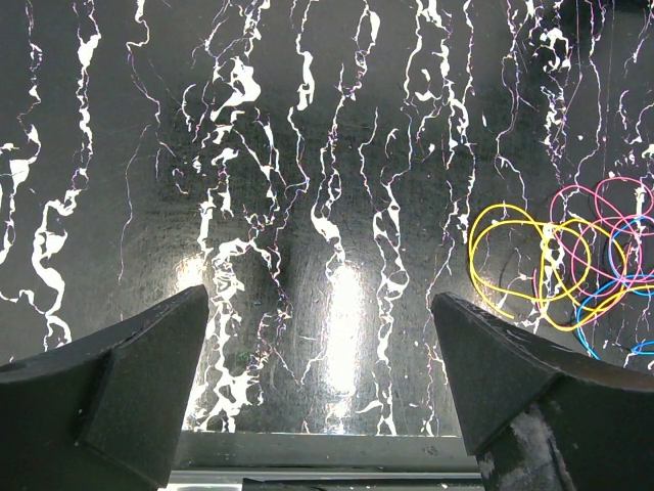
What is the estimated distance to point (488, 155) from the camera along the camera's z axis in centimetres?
36.9

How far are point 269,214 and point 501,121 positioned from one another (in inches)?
9.22

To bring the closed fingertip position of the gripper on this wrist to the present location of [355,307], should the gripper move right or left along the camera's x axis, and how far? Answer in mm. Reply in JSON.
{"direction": "right", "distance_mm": 25}

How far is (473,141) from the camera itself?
36.8 centimetres

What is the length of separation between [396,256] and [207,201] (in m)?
0.168

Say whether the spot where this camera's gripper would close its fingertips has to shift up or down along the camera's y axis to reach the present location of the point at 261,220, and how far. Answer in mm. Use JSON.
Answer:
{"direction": "up", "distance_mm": 43}

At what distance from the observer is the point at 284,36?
0.343 meters

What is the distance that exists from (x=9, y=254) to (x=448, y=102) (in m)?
0.387

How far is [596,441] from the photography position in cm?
6.1

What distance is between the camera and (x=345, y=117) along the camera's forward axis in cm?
34.9

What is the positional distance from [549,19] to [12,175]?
0.496m

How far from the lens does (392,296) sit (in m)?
0.350

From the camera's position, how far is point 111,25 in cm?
32.1

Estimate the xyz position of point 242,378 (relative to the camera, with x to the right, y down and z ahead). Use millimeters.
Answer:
(-71, 107, 328)

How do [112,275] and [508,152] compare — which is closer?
[112,275]

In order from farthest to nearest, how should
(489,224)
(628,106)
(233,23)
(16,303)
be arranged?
(628,106)
(489,224)
(233,23)
(16,303)

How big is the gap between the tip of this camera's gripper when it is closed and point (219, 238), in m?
0.202

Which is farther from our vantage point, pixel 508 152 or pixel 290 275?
pixel 508 152

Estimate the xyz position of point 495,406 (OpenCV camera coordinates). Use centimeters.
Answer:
(4.1, 3.8, 9.6)

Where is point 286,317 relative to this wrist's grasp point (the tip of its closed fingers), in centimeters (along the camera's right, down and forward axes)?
(-3.3, 3.8, 18.6)

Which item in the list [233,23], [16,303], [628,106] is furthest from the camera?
[628,106]

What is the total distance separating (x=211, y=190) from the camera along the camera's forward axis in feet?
1.080

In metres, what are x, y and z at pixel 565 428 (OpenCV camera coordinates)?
(0.041, 0.031, 0.068)

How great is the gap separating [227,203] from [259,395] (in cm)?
16.2

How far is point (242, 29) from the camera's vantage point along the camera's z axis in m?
0.338

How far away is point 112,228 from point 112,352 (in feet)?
0.874

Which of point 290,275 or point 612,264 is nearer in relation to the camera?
point 290,275
